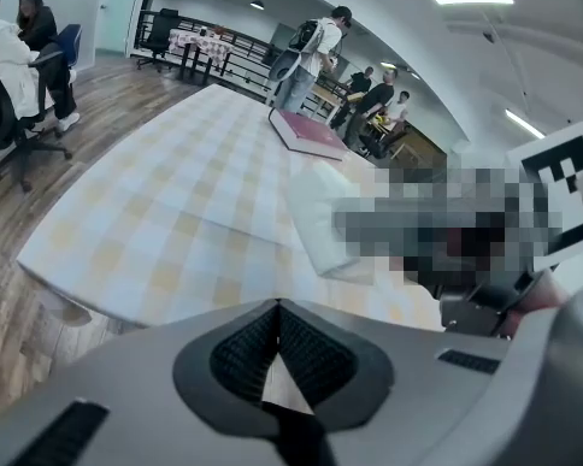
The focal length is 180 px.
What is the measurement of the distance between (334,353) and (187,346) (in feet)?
0.193

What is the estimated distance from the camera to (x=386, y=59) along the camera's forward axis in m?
2.745

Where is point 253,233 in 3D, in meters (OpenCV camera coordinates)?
(-0.066, 0.001, 0.313)

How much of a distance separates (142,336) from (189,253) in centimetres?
19.5

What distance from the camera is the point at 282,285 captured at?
0.291 m

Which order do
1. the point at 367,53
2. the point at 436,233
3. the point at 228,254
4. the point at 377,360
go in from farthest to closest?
the point at 367,53 → the point at 228,254 → the point at 436,233 → the point at 377,360

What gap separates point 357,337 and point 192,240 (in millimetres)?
249

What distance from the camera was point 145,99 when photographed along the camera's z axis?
121.4 centimetres

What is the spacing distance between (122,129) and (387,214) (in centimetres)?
179.6

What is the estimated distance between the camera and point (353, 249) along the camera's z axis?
135 millimetres

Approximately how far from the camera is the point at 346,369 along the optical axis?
0.207 ft

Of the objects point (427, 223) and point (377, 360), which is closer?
point (377, 360)

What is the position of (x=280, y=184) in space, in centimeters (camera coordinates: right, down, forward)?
(-2.7, -11.4, 41.9)

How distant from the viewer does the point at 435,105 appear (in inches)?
129.75

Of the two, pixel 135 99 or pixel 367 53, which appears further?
pixel 367 53

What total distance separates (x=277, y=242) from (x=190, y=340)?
265mm

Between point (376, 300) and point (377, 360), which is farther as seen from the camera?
point (376, 300)

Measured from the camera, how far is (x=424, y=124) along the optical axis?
12.452 ft

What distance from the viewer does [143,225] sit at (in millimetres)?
212

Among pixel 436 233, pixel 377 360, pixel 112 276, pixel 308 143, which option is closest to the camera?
pixel 377 360

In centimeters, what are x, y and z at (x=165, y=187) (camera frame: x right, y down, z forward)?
(-21.1, -7.4, 25.9)

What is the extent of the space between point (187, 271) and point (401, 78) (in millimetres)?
5370

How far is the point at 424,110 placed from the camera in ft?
11.478
